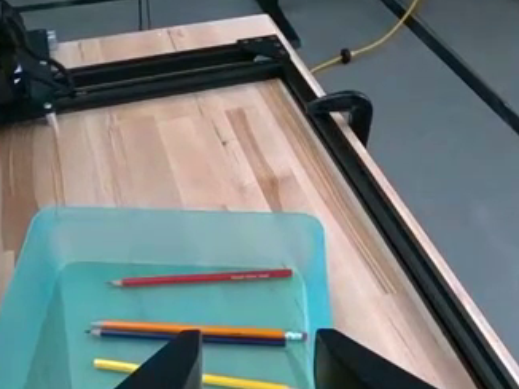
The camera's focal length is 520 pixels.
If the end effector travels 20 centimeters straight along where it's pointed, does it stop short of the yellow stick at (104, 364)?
Yes

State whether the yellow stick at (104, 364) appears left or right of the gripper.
Left

